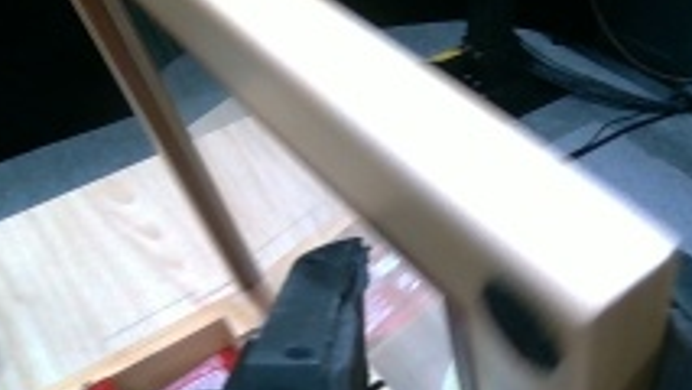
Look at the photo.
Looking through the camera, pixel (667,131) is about 62.4 inches away.
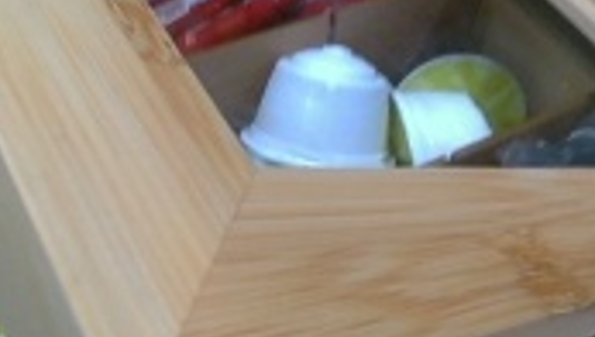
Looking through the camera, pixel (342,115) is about 9.2 inches away.
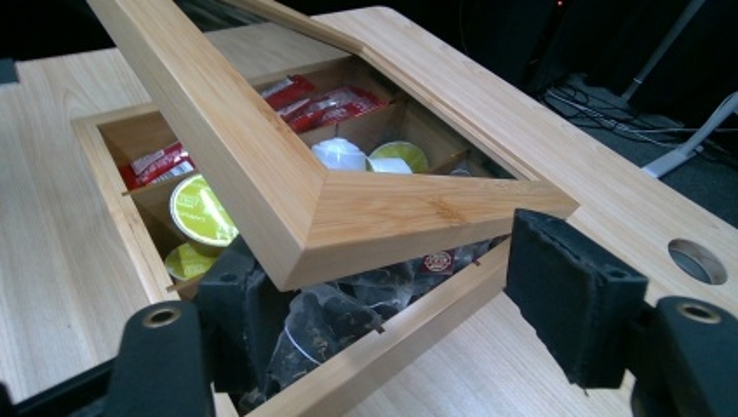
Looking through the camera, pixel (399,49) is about 20.7 inches away.
